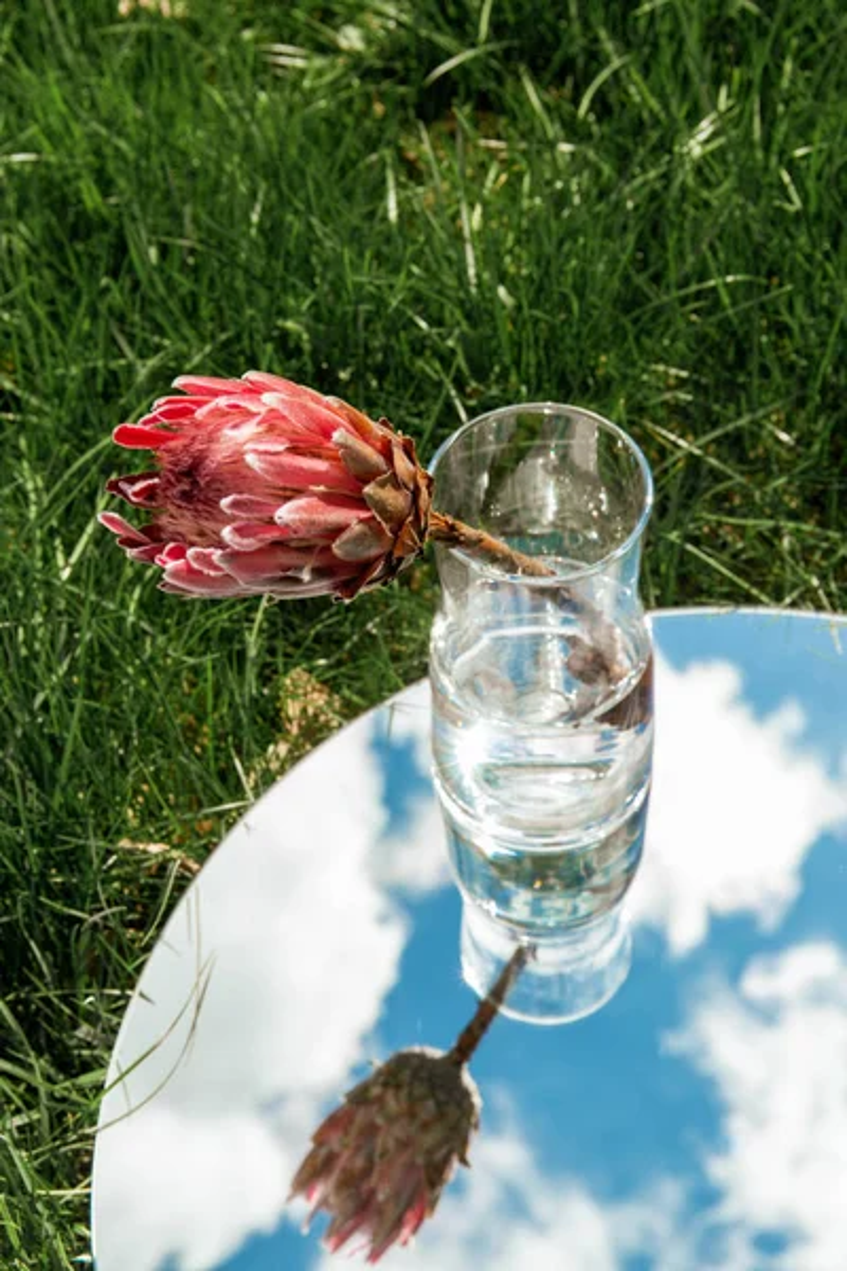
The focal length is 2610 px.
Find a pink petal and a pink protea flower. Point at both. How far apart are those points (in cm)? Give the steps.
Pink petal: at (276, 564), depth ~ 79.2 cm
Pink protea flower: at (269, 490), depth ~ 79.0 cm
Difference across the image ~ 2.2 cm
Depth difference = 79.2 - 79.0 = 0.2 cm
Straight-line distance = sqrt(difference across the image**2 + depth difference**2) = sqrt(2.2**2 + 0.2**2) = 2.2 cm
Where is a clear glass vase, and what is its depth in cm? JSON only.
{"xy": [545, 700], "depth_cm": 97.4}
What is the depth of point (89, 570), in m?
1.273
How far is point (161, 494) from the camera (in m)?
0.801
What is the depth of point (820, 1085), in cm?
96.8
